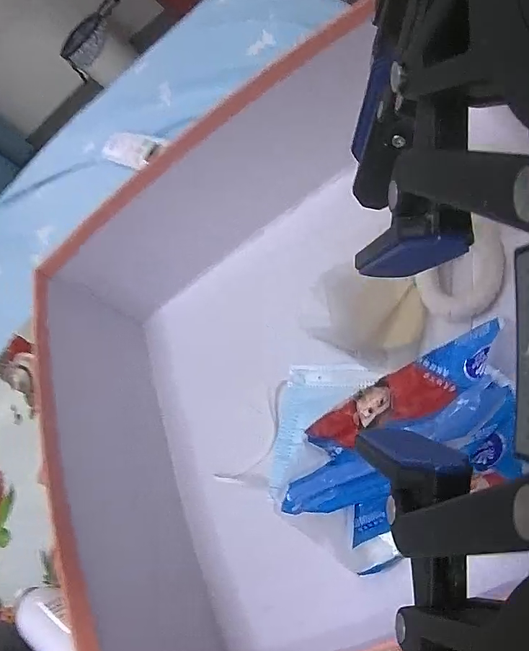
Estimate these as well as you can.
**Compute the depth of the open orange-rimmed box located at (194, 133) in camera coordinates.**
324 millimetres or so.

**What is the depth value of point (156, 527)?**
330 millimetres.

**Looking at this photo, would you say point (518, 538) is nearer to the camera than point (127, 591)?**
yes

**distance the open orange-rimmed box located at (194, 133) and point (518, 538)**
Roughly 312 millimetres in a straight line.

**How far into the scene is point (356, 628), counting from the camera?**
About 272 millimetres.

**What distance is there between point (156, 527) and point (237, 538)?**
They're about 53 millimetres apart.

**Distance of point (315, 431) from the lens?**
303 millimetres, roughly.

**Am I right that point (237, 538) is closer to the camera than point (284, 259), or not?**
yes

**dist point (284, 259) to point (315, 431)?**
About 143 millimetres apart.

